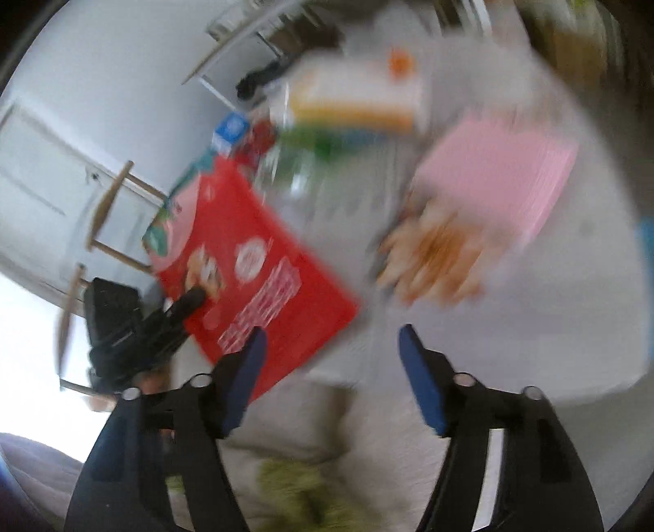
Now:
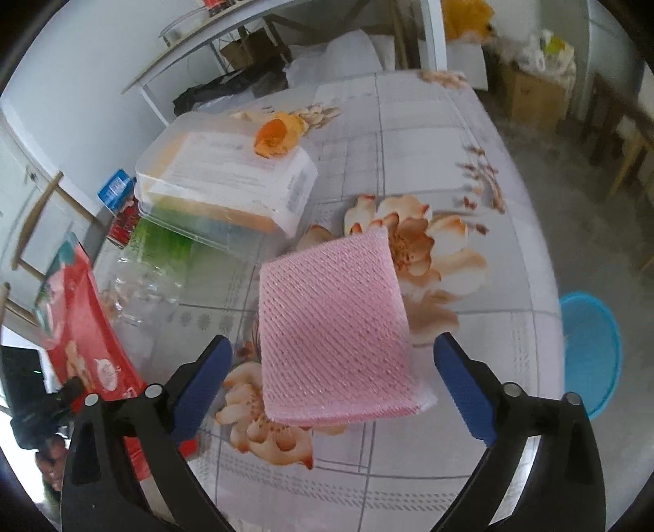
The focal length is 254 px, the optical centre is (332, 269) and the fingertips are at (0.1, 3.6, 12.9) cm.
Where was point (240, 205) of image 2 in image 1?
[386, 106]
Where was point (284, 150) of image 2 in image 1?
[409, 73]
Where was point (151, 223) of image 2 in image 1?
[293, 137]
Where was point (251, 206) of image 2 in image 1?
[396, 106]
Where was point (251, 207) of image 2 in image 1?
[396, 107]
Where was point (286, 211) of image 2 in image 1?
[420, 114]
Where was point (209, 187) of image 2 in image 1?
[356, 95]
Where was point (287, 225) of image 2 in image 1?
[422, 124]
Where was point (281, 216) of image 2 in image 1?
[418, 116]
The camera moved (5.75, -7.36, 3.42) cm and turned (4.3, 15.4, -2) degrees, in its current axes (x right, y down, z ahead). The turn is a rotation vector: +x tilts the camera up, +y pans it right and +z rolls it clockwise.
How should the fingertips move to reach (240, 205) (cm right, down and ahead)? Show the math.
In image 1: (386, 106)
Lens distortion: too large to triangulate
Estimated depth ~ 14.9 cm
Right of the camera ~ -5.8 cm
Down from the camera ~ -4.0 cm
Offset = (right, down, depth) - fingertips = (-5.8, -4.0, 14.9) - (0.1, 3.6, 12.9) = (-5.9, -7.6, 2.0) cm
Would the fingertips close on that exact spot? no
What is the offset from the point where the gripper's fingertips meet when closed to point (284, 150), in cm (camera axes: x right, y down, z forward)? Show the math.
In image 1: (409, 73)
Lens distortion: too large to triangulate
Estimated depth ~ 15.9 cm
Right of the camera ~ -3.3 cm
Down from the camera ~ -8.2 cm
Offset = (right, down, depth) - fingertips = (-3.3, -8.2, 15.9) - (0.1, 3.6, 12.9) = (-3.4, -11.8, 3.0) cm
Would the fingertips close on that exact spot? no
